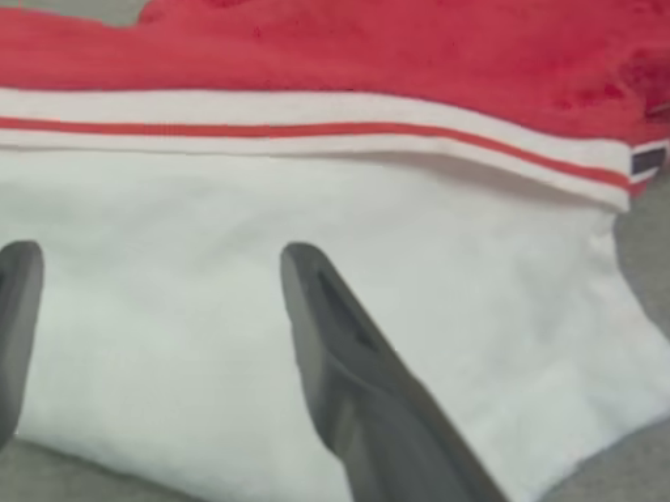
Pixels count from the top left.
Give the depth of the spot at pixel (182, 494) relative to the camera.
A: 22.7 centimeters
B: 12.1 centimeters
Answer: B
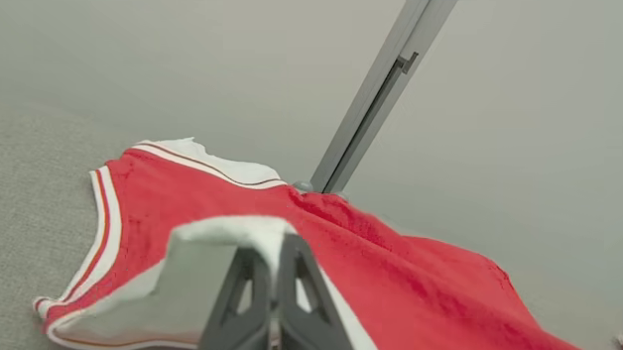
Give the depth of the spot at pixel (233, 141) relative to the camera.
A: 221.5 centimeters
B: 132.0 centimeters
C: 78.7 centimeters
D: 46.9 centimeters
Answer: C
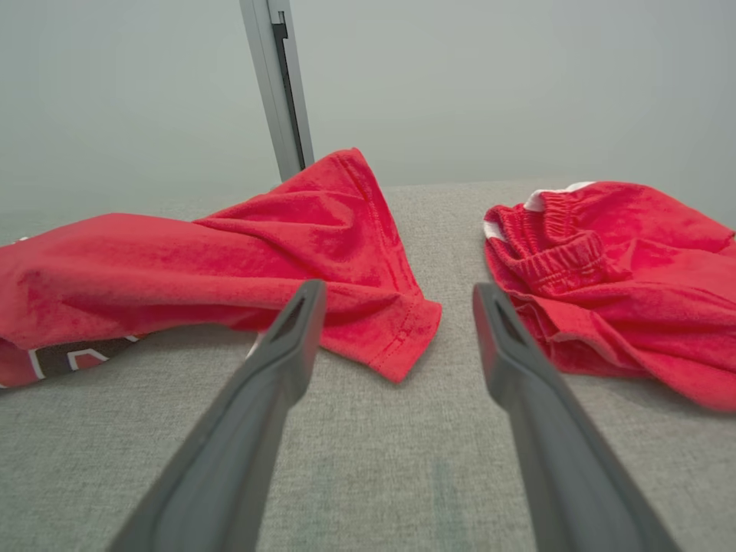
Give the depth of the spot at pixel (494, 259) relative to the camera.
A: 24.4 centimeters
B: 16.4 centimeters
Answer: A
